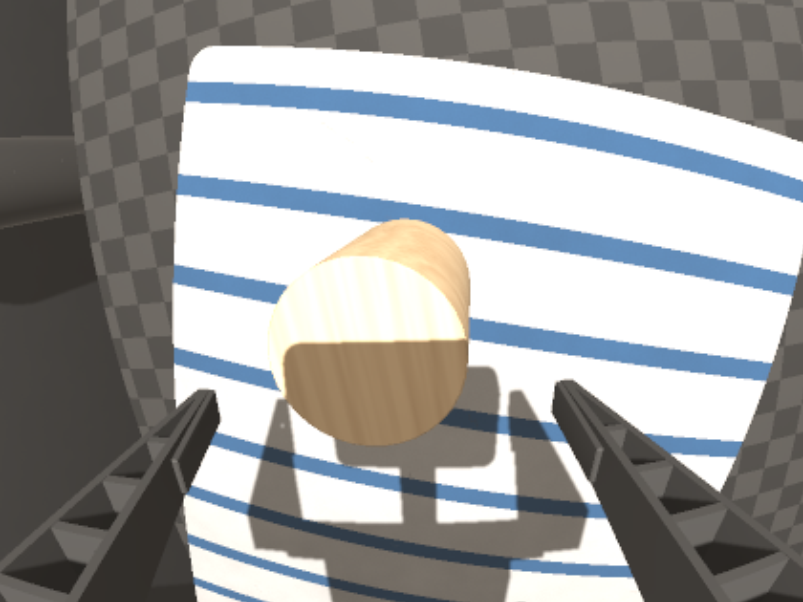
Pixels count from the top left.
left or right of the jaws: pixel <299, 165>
Left.
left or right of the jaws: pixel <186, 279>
Left.
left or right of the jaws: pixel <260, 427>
Left.
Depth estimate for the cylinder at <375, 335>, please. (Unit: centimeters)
11.9 cm.
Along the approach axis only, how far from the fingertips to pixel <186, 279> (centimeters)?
9.4 cm.
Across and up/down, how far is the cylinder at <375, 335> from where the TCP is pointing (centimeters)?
Left: 0.2 cm and up: 2.2 cm.
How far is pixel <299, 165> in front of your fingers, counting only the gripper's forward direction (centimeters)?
8.8 cm.
